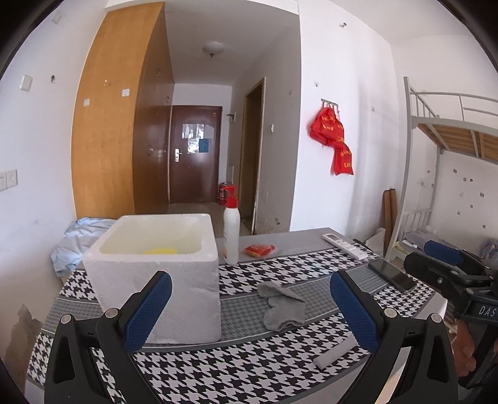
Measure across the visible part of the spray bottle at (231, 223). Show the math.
Real size: about 20.1 cm
Endpoints: (231, 185), (231, 265)
Apparent size = 265 - 185 = 80 px
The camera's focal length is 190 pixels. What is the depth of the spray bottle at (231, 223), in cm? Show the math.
Distance from the camera = focal length * real size / apparent size = 190 * 20.1 / 80 = 47.7 cm
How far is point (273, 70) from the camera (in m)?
1.672
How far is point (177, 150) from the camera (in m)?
3.484
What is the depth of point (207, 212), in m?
3.347
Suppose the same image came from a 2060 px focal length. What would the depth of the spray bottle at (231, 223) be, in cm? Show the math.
Distance from the camera = focal length * real size / apparent size = 2060 * 20.1 / 80 = 517.6 cm
